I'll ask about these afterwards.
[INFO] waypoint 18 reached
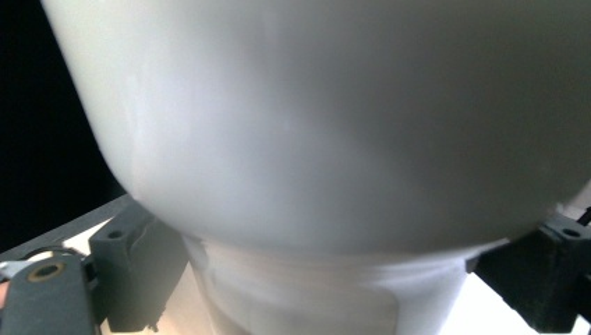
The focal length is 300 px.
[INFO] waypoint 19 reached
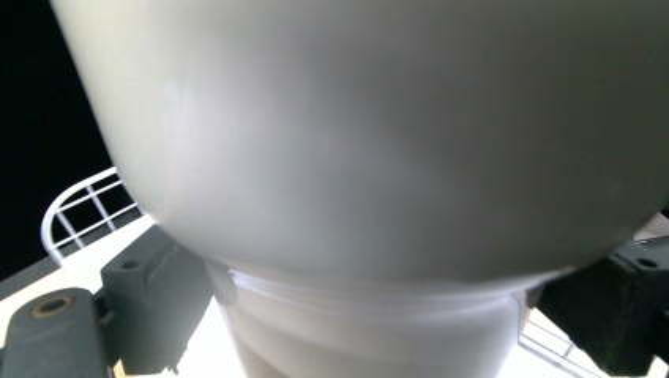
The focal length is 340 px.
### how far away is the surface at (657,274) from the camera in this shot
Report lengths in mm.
63 mm.

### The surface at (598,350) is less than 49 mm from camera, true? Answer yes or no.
No.

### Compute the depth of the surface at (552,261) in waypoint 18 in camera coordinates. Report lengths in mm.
65 mm.

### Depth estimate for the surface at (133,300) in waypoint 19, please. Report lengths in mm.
66 mm.

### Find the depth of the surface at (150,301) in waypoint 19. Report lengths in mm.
67 mm.

